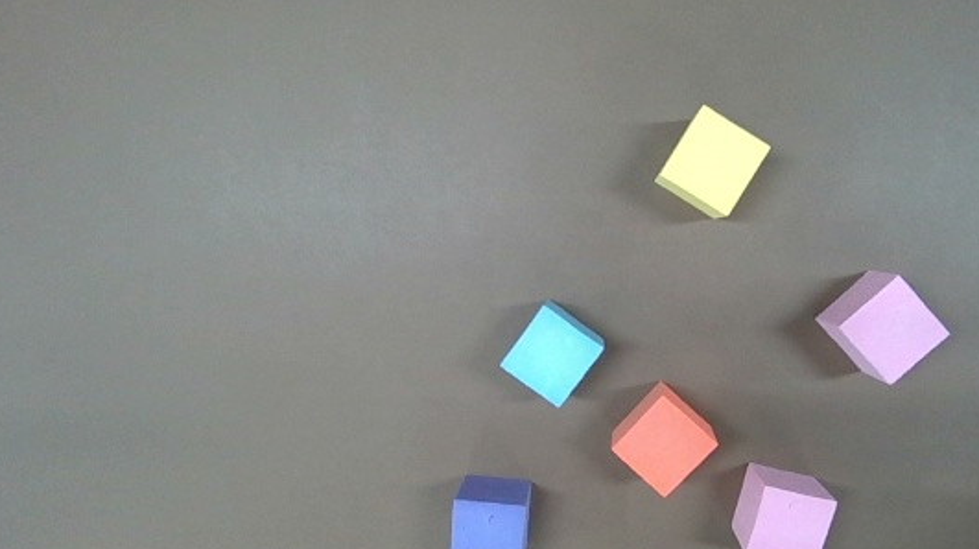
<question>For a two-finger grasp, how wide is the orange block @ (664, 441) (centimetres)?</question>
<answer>6.6 centimetres</answer>
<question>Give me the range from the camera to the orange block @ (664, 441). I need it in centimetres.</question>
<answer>57.1 centimetres</answer>
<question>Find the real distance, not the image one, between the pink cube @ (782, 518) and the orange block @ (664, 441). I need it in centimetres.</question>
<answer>11.6 centimetres</answer>
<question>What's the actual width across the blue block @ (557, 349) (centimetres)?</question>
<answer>5.8 centimetres</answer>
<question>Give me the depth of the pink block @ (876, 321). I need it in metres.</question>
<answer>0.547 metres</answer>
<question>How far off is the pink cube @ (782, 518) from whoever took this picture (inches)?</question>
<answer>22.7 inches</answer>
